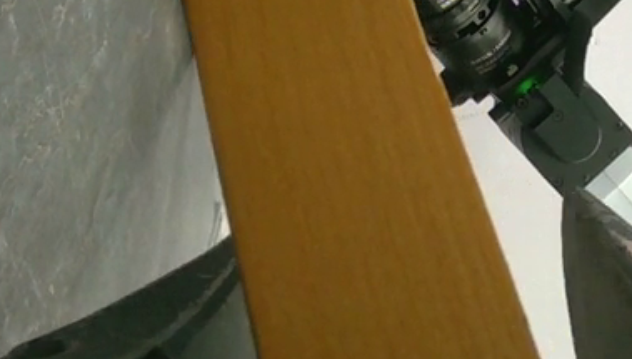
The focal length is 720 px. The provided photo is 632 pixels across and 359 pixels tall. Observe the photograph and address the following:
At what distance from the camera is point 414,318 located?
3.13 inches

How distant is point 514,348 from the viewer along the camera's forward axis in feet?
0.256

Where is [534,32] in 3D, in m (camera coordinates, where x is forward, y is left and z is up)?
(0.405, -0.129, 0.086)

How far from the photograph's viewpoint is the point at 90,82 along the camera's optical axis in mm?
307

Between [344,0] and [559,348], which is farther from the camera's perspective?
[559,348]

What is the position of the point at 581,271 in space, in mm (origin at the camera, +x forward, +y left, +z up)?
(120, -46, -16)

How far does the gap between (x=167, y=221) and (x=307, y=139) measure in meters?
0.415

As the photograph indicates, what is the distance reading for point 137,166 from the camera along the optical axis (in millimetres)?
396

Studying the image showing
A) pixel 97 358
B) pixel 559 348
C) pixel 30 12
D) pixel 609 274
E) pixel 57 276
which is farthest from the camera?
pixel 559 348

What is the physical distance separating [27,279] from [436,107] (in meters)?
0.199

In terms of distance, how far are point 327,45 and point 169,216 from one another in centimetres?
41.1

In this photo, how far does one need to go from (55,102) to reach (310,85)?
0.200 meters

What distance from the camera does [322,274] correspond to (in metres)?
0.082

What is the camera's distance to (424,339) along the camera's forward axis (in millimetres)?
79

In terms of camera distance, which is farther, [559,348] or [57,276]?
[559,348]

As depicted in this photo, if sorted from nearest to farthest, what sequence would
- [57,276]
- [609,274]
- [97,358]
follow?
[97,358] → [609,274] → [57,276]

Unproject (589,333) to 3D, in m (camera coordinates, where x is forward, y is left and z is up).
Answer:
(0.115, -0.045, -0.025)

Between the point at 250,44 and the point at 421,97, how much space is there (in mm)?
22

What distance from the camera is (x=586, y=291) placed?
11.6 centimetres

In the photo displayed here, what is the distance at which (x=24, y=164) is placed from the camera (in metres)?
0.242

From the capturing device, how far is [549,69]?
402 mm

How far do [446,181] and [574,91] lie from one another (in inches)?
13.67
